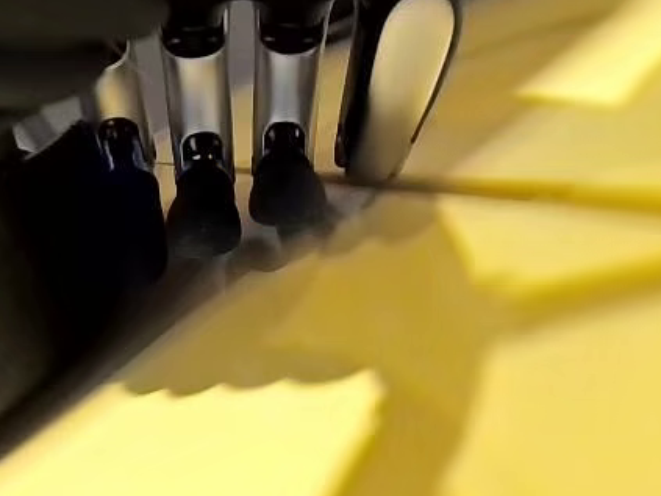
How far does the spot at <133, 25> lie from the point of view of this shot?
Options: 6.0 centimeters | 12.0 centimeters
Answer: 6.0 centimeters
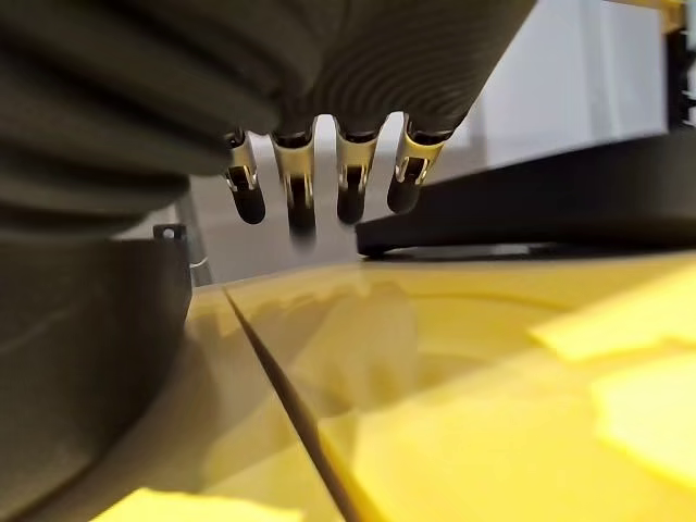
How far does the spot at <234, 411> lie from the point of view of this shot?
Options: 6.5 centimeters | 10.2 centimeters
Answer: 10.2 centimeters
